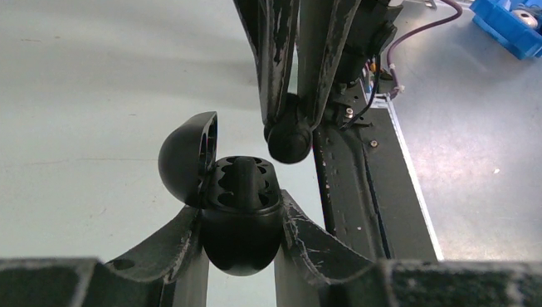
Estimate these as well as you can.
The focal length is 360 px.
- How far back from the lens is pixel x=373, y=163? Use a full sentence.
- Pixel x=373, y=163 appears at a camera distance of 473 mm.
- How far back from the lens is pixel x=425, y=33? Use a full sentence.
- Pixel x=425, y=33 appears at a camera distance of 687 mm.
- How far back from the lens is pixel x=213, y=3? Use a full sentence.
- Pixel x=213, y=3 appears at a camera distance of 602 mm.
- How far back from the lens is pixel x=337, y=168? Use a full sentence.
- Pixel x=337, y=168 appears at a camera distance of 459 mm.
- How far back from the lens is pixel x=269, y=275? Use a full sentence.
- Pixel x=269, y=275 appears at a camera distance of 40 mm.
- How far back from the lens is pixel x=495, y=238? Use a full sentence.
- Pixel x=495, y=238 appears at a camera distance of 451 mm.
